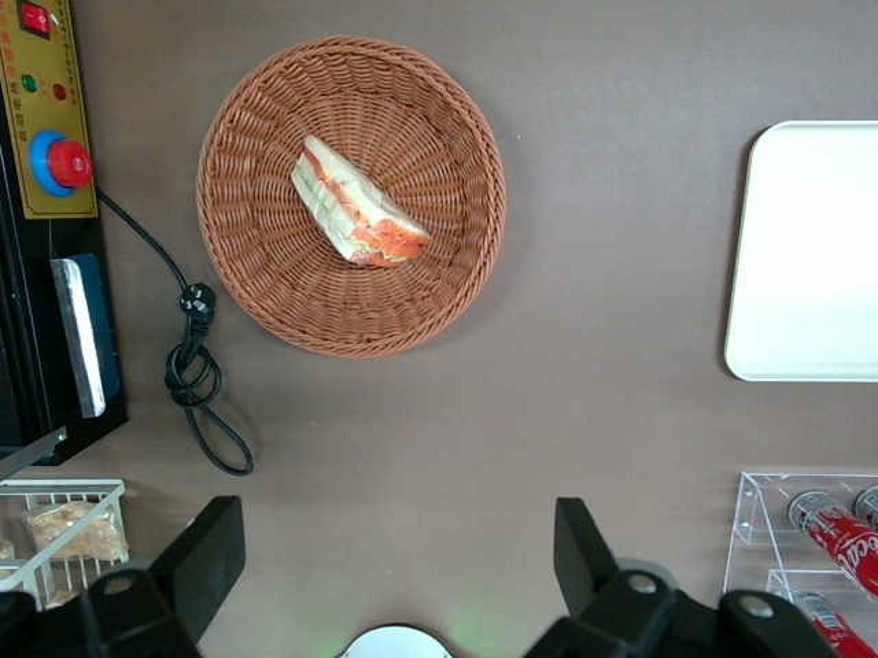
What's the z-distance of the basket at (371, 96) from the camera? Report lengths in millimeters. Just the number.
Answer:
514
Estimate the basket at (371, 96)'s real width, not how big it looks in the image. Report lengths in millimeters. Just the number.
Answer:
288
